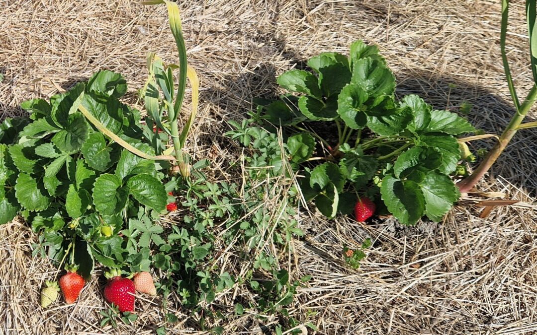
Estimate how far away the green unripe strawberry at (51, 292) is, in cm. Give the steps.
Edges: (49, 280), (45, 308)
Physical size ≈ 3.4 cm
Size in the image = √((49 - 45)² + (308 - 280)²) = 28 px
Focal length ≈ 650 px
Depth = focal length · physical size / size in the image = 650 · 3.4 / 28 = 78.9 cm
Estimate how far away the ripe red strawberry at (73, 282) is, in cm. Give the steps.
Edges: (71, 264), (71, 303)
Physical size ≈ 4.8 cm
Size in the image = 303 - 264 = 39 px
Depth = focal length · physical size / size in the image = 650 · 4.8 / 39 = 80.0 cm
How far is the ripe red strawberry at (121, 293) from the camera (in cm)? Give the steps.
Edges: (119, 270), (120, 311)
Physical size ≈ 4.9 cm
Size in the image = √((120 - 119)² + (311 - 270)²) = 41 px
Depth = focal length · physical size / size in the image = 650 · 4.9 / 41 = 77.7 cm
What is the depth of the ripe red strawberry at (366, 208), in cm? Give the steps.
Edges: (364, 196), (364, 221)
Physical size ≈ 3.3 cm
Size in the image = 221 - 196 = 25 px
Depth = focal length · physical size / size in the image = 650 · 3.3 / 25 = 85.8 cm
